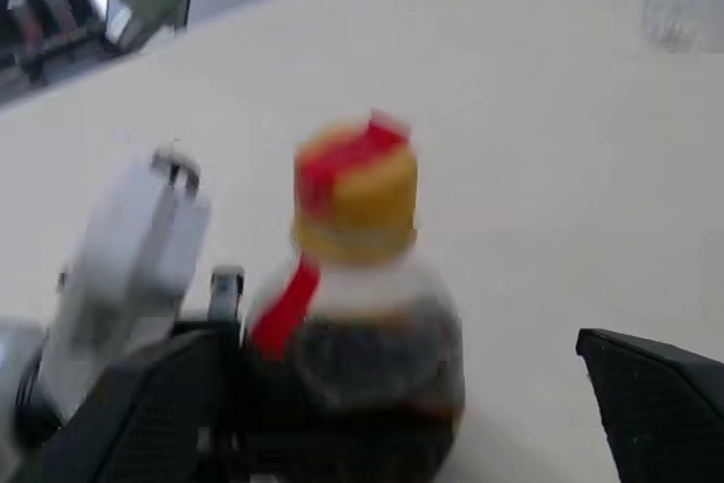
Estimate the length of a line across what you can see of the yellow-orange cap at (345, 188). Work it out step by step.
Actual size: about 2.7 cm
Edges: (294, 187), (416, 190)
Size in the image = sqrt((416 - 294)^2 + (190 - 187)^2) = 122 px
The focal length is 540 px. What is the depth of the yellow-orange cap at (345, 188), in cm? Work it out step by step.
Distance = focal length * actual size / size in the image = 540 * 2.7 / 122 = 12.0 cm
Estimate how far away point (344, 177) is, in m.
0.11
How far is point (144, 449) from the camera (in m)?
0.07
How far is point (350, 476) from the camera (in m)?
0.18
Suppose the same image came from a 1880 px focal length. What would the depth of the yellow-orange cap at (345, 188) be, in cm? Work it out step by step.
Distance = focal length * actual size / size in the image = 1880 * 2.7 / 122 = 41.6 cm
